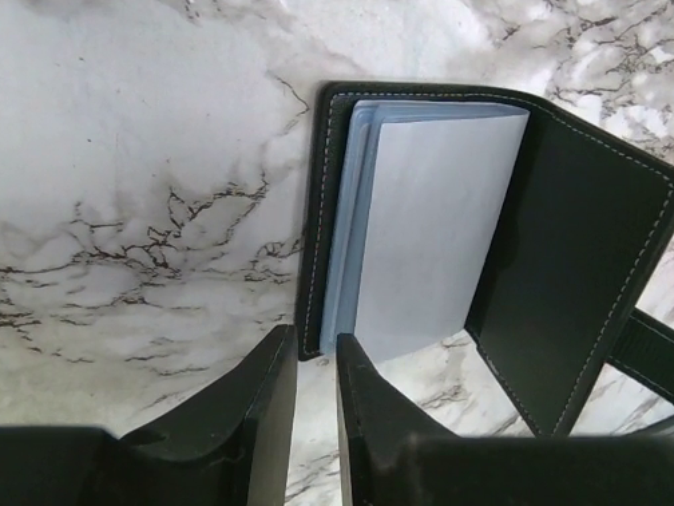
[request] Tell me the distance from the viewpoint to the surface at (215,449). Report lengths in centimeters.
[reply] Approximately 6.6 centimeters.
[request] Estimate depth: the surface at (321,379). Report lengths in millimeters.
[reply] 222 millimeters.
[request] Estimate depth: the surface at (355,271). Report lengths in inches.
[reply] Approximately 7.2 inches.
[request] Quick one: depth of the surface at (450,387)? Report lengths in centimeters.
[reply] That's 28.0 centimeters.
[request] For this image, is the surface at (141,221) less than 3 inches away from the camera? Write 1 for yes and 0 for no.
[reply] 0
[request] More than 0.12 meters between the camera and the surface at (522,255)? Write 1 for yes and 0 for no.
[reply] 1
